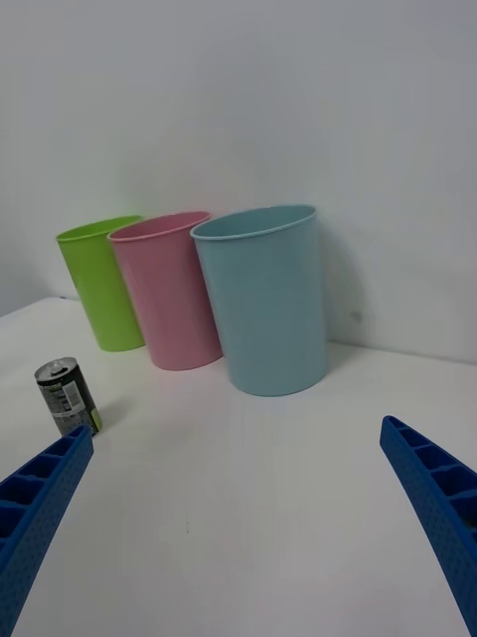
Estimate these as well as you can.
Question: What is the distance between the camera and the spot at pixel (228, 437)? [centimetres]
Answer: 47.0

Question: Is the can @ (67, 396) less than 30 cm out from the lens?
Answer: no

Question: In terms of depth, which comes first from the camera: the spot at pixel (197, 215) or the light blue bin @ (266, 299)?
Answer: light blue bin @ (266, 299)

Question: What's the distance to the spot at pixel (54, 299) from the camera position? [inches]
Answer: 45.3

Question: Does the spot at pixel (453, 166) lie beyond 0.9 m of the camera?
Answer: no

